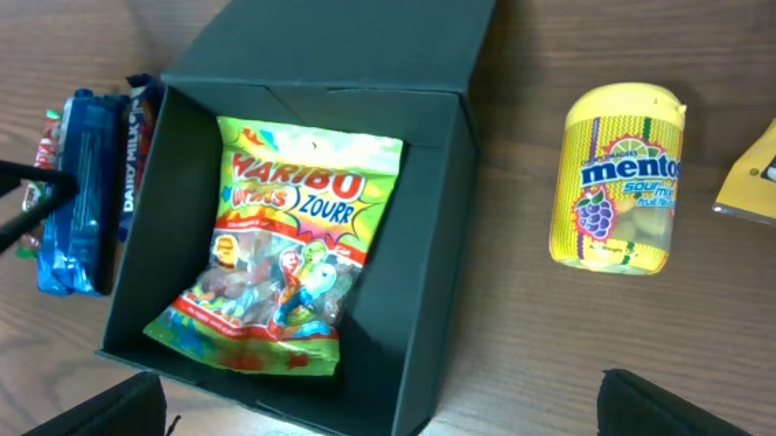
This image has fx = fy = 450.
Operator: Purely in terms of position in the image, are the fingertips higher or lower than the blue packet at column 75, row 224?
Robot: lower
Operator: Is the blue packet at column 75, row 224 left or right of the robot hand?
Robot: left
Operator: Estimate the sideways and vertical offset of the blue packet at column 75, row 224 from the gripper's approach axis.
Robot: left by 25 cm, down by 7 cm
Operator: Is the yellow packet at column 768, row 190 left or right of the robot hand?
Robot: right
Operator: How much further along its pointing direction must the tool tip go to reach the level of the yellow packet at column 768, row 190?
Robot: approximately 15 cm
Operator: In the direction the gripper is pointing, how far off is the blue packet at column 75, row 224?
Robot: approximately 26 cm
